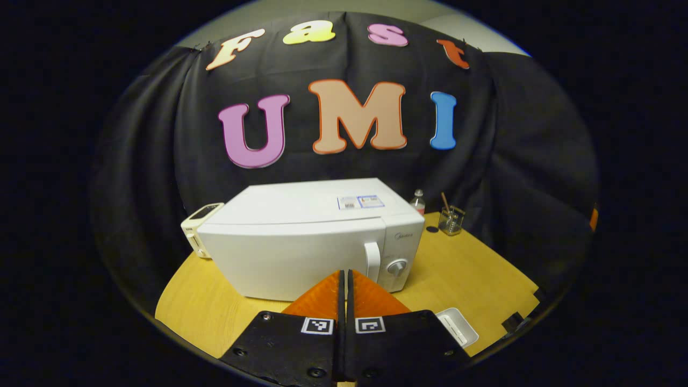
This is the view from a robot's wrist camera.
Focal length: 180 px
Depth to the spot at pixel (x=444, y=214), please. I need it in cm. Answer: 57.5 cm, roughly.
So is the spot at pixel (x=200, y=174) further from the camera than 20 cm, would you say? (Y/N) Answer: Y
Tell me the distance from the viewpoint to the spot at pixel (x=407, y=294). I need it in cm. Answer: About 33.2 cm from the camera.
Find the depth of the spot at pixel (x=452, y=106). I need it in cm. Answer: Maybe 54.7 cm.
What distance is the spot at pixel (x=207, y=244) from the camera at (cm)? Answer: I'd say 22.1 cm.
Find the distance between the spot at pixel (x=292, y=234) and the camera. I need it in cm. Answer: It's 23.0 cm away.
How far is the spot at pixel (x=407, y=294) located from the spot at pixel (x=444, y=214) (cm)? Answer: Best guess: 38.8 cm.
Depth reading at the spot at pixel (x=213, y=258) (cm)? Answer: 23.6 cm, roughly.
